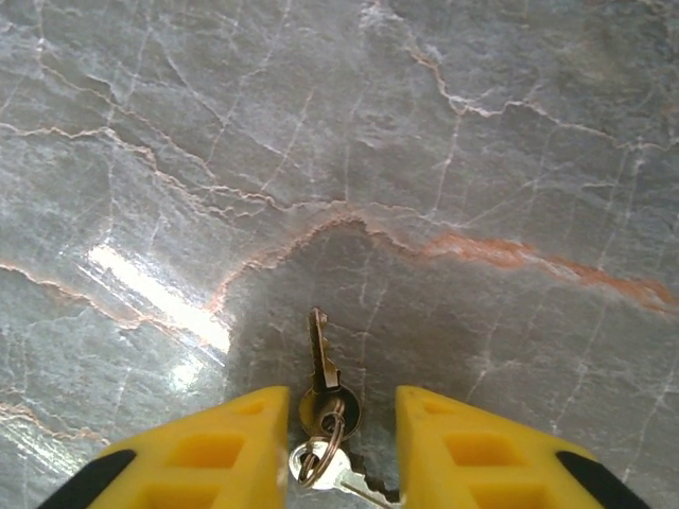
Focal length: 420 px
Estimate how far from the lens the key at (318,355) is. Give it in mm. Answer in a sentence.
Answer: The photo places the key at (318,355) at a depth of 93 millimeters.
So how far away from us is the spot at (414,74) in this picture (mm)? Answer in a sentence.
Answer: The camera's distance to the spot at (414,74) comes out to 86 millimeters.
How far does the key at (318,355) sit from the table at (477,159) (mm)? Answer in a sentence.
Answer: The distance separating the table at (477,159) and the key at (318,355) is roughly 55 millimeters.
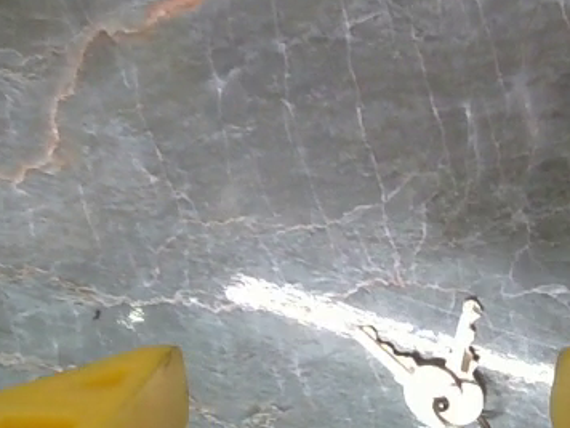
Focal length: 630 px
Estimate how far from the lens the key at (439,379) is. Give it in mm. Answer in a sentence.
Answer: The photo places the key at (439,379) at a depth of 153 millimeters.
So how far away from us is the spot at (485,127) in this picture (mm)? Answer in a sentence.
Answer: The camera's distance to the spot at (485,127) comes out to 138 millimeters.
How far does the spot at (378,355) sit from the grey marbled table at (521,2) (mm)? Answer in a sentence.
Answer: The distance separating the grey marbled table at (521,2) and the spot at (378,355) is roughly 91 millimeters.
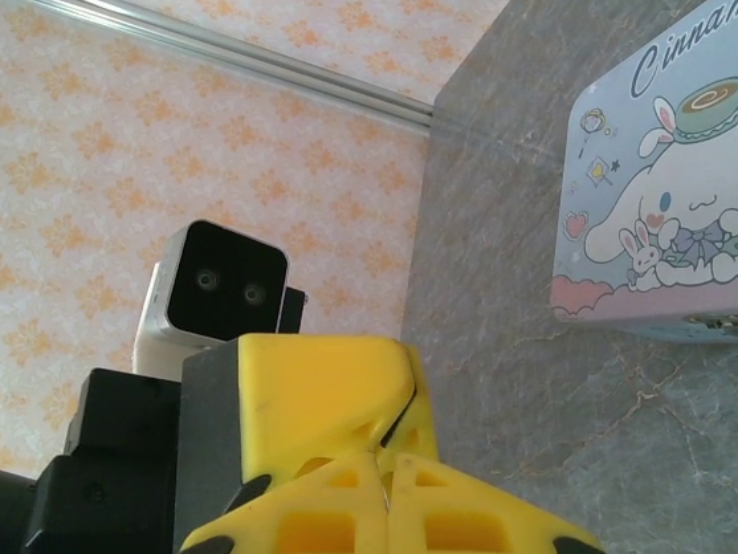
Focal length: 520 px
Estimate how far from the lens the spot at (85,259) is. Give it in mm. Answer in a sentence.
Answer: The photo places the spot at (85,259) at a depth of 701 millimeters.
So how far away from us is the pale blue tin at (679,170) in this picture (mm)? Answer in a sentence.
Answer: The camera's distance to the pale blue tin at (679,170) comes out to 199 millimeters.
How far does the pale blue tin at (679,170) sit from the spot at (362,143) (mm)? Answer in a sentence.
Answer: The distance separating the spot at (362,143) and the pale blue tin at (679,170) is roughly 685 millimeters.
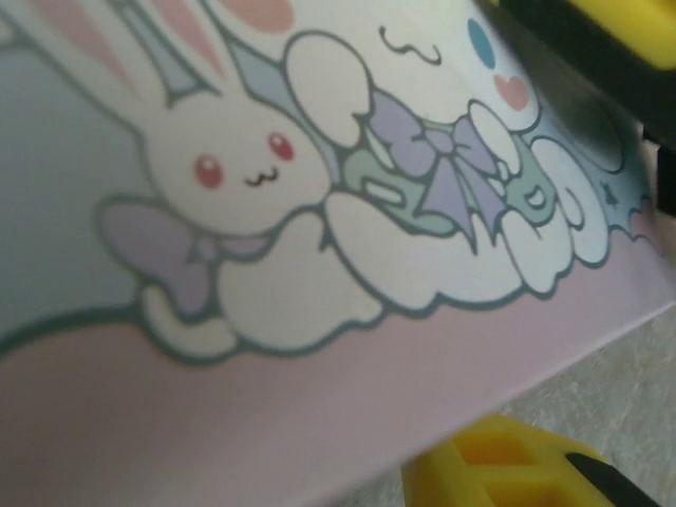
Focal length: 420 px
Estimate how far from the lens the spot at (564,380) is. Give it in mm. Answer in a sentence.
Answer: The photo places the spot at (564,380) at a depth of 189 millimeters.
So how far away from us is the spot at (490,435) in this picture (mm)? Answer in a sentence.
Answer: The camera's distance to the spot at (490,435) comes out to 70 millimeters.
How far does the spot at (556,45) sit from the spot at (568,430) (mm)? Answer in a sentence.
Answer: The distance separating the spot at (568,430) and the spot at (556,45) is roughly 176 millimeters.
